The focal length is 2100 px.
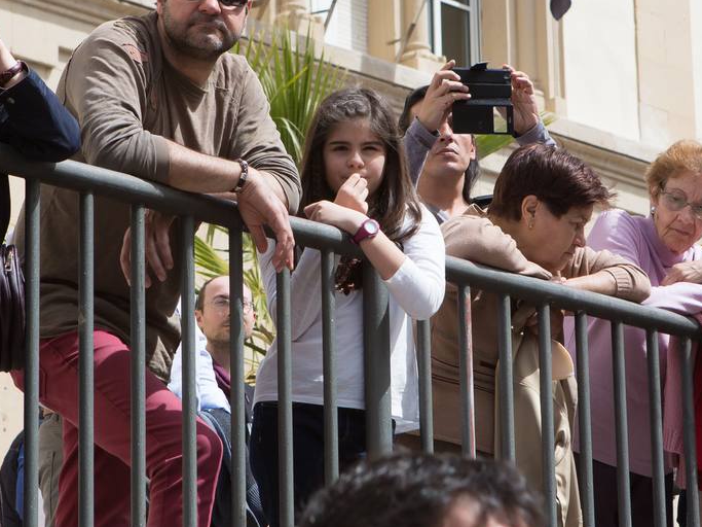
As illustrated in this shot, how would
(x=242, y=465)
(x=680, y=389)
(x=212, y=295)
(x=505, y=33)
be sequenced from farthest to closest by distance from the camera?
(x=505, y=33), (x=212, y=295), (x=680, y=389), (x=242, y=465)

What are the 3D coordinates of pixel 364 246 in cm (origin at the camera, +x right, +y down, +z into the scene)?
(3, -4, 509)

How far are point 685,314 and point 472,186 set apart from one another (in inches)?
37.4

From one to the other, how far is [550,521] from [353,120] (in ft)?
3.72

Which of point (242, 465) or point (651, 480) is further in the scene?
point (651, 480)

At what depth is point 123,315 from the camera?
5.00m

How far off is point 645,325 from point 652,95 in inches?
485

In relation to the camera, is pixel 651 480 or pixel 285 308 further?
pixel 651 480

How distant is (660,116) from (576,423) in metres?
12.4

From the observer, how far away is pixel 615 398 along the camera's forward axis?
5.68 metres

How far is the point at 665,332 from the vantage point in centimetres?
595

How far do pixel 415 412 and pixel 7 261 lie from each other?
1201 millimetres

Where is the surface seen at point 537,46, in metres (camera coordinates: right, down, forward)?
(1.52, -1.77, 17.15)

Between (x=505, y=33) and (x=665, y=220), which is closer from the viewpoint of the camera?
(x=665, y=220)

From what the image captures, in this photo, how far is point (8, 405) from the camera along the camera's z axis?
1177 centimetres

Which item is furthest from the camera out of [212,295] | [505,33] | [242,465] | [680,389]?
[505,33]

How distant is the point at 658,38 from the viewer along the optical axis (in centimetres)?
1809

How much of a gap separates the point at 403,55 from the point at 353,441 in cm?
1108

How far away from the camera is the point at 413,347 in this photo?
18.0 ft

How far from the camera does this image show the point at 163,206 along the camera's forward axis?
4739mm

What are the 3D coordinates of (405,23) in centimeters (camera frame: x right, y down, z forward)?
(43, -188, 1639)

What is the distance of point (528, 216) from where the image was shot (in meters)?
5.87

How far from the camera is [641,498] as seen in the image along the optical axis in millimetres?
6066
